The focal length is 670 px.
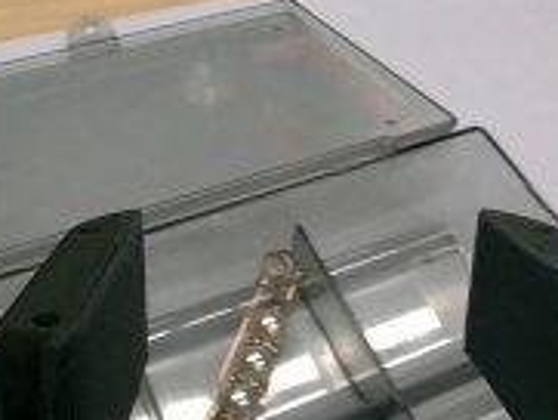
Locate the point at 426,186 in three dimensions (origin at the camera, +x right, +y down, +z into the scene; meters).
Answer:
(0.049, -0.007, 0.223)

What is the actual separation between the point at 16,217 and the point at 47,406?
153mm

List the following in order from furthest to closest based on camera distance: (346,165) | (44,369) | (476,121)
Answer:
(476,121), (346,165), (44,369)

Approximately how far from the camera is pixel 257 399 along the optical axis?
19.2 centimetres

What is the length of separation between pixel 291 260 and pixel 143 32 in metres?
0.133

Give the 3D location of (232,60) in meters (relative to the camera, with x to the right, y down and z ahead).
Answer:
(-0.019, -0.060, 0.278)

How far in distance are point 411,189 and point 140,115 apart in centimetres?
10.5

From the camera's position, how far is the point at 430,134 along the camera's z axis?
217 millimetres

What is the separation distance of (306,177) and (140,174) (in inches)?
2.54

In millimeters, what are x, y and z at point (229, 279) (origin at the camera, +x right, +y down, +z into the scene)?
(-16, 22, 213)

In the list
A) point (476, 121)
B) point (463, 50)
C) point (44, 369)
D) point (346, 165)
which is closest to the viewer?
point (44, 369)

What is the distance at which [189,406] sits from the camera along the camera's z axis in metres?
0.190

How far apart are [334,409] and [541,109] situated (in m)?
0.164

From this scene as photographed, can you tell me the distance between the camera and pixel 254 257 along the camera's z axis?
0.694 ft

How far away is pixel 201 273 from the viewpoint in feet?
0.677

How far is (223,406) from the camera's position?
190 mm

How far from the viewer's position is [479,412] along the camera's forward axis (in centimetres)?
19.6

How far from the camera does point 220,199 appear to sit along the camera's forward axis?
0.188 meters

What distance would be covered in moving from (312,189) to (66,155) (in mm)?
94

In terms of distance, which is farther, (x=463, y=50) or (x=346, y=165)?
(x=463, y=50)

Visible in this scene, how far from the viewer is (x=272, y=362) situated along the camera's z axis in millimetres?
200
